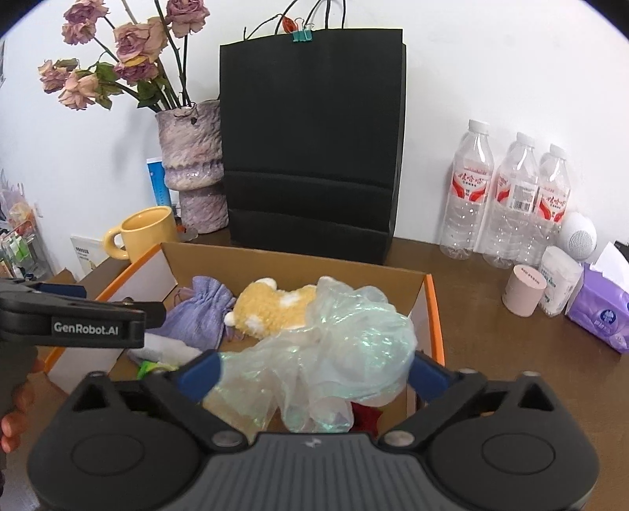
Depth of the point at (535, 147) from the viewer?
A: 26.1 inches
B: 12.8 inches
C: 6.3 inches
B: 12.8 inches
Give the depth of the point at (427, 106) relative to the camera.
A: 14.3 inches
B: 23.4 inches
A: 14.3 inches
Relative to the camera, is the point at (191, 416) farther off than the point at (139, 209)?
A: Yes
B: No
B: No
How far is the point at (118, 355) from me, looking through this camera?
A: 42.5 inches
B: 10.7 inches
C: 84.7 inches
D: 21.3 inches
B: 10.7 inches
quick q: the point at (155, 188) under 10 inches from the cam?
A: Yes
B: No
B: No
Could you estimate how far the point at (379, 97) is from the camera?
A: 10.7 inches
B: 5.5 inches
A: 10.7 inches
